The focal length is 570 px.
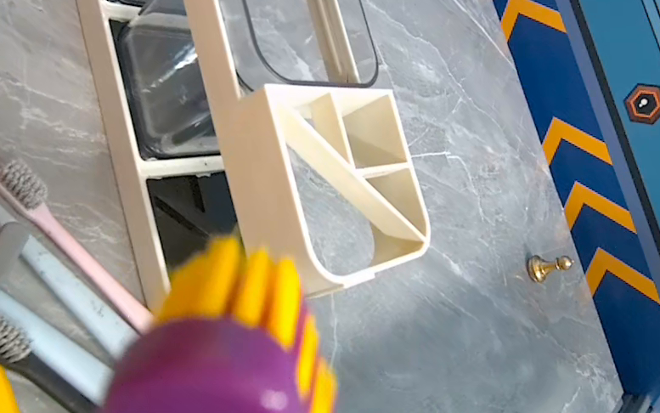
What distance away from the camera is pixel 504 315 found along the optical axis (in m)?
0.51

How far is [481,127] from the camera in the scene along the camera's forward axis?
0.57m

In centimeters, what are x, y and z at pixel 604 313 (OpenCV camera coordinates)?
(35.4, 12.8, 73.1)

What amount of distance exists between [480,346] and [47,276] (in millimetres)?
342

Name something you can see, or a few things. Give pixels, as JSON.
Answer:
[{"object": "white holder", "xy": [325, 179]}]

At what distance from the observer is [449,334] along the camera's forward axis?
44.5 centimetres

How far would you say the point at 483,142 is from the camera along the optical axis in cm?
56.9

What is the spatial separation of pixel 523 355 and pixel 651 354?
291 mm

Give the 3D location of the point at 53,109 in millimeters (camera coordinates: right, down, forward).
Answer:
(-128, -43, 269)

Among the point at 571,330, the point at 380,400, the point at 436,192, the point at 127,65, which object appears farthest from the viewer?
the point at 571,330

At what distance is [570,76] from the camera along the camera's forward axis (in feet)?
2.34

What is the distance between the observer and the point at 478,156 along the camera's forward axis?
0.55 meters

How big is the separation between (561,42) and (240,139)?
62.3cm

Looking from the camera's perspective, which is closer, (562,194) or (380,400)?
(380,400)

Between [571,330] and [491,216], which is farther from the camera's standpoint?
[571,330]

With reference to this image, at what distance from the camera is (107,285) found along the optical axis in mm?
263

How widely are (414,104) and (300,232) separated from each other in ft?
1.03

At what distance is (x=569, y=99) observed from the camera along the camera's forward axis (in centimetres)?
71.9
